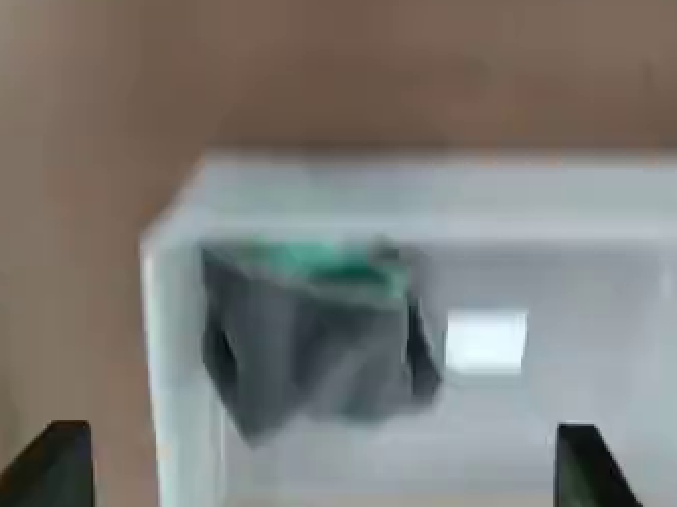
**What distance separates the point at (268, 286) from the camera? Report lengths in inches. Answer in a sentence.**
From the lens, the point at (268, 286) is about 14.9 in away.

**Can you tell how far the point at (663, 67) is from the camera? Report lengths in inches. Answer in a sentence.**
The point at (663, 67) is at a depth of 14.9 in.

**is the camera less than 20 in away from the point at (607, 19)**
yep

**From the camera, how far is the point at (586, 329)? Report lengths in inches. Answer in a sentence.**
The point at (586, 329) appears at a camera distance of 17.8 in.

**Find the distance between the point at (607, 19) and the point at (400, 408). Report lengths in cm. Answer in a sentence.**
Going straight from the point at (607, 19) to the point at (400, 408) covers 22.9 cm.

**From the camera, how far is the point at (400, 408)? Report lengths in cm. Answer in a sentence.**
From the lens, the point at (400, 408) is about 43.5 cm away.

